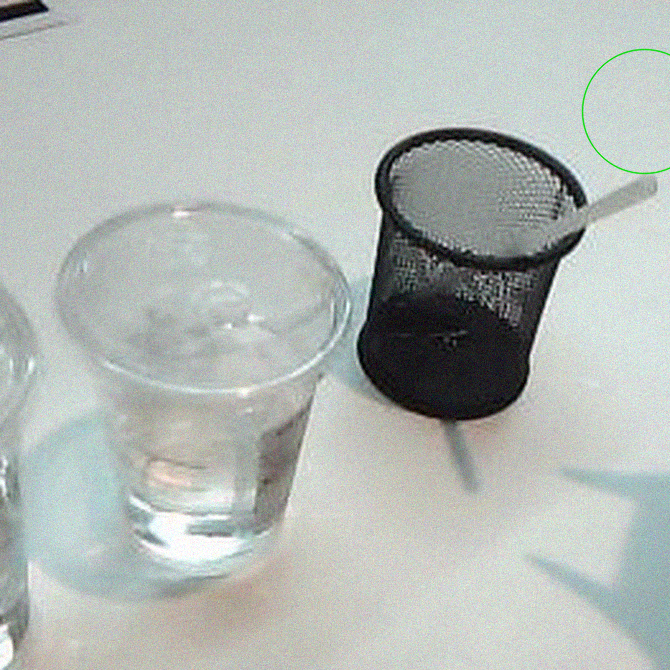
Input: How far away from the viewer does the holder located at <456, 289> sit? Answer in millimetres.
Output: 475
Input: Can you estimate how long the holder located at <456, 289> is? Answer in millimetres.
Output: 128
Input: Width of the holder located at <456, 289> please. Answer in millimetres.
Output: 76
